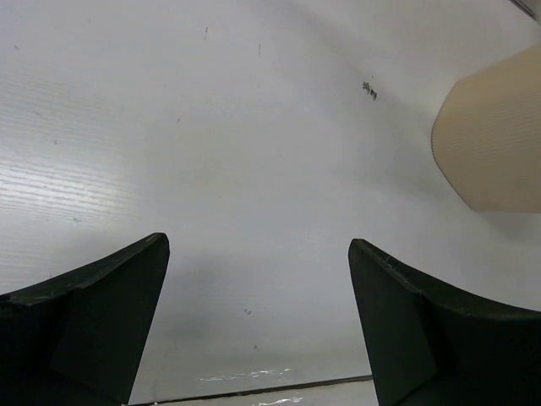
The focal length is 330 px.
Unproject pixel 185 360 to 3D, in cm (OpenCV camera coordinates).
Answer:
(-8.3, 15.1, 32.2)

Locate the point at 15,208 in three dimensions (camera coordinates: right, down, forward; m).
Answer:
(-0.205, 0.002, 0.264)

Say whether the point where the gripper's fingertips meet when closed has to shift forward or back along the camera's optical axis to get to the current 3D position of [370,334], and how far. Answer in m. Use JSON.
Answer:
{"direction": "back", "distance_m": 0.031}

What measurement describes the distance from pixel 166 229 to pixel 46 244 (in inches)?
3.86

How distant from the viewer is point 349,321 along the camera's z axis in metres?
0.42

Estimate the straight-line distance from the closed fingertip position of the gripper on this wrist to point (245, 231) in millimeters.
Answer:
211

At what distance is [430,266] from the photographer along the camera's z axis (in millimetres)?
503

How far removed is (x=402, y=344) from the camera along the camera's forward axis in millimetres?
90

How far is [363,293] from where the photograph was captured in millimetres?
126

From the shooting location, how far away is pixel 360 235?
0.44 metres

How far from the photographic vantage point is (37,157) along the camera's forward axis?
273 millimetres

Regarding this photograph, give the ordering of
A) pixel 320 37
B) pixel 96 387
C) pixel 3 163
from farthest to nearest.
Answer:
1. pixel 320 37
2. pixel 3 163
3. pixel 96 387

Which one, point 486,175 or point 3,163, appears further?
point 486,175

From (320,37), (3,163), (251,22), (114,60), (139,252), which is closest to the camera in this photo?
(139,252)

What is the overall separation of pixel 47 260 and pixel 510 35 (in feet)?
2.82

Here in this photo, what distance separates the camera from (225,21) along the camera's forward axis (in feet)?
1.18

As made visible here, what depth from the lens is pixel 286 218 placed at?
384mm

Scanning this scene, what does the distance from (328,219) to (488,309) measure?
34.6cm

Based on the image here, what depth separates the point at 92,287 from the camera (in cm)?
8.8

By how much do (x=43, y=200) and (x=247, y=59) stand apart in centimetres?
24.7

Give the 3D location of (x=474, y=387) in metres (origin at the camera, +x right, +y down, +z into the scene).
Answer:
(0.039, 0.035, 0.062)

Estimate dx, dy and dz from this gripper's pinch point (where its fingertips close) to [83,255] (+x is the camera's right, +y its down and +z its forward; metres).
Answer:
(-0.156, 0.026, 0.136)

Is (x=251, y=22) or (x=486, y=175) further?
(x=486, y=175)

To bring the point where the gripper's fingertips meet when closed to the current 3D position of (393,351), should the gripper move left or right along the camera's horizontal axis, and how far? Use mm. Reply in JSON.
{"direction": "right", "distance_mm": 42}

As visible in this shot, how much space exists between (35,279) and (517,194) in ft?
1.90

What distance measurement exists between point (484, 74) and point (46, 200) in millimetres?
574
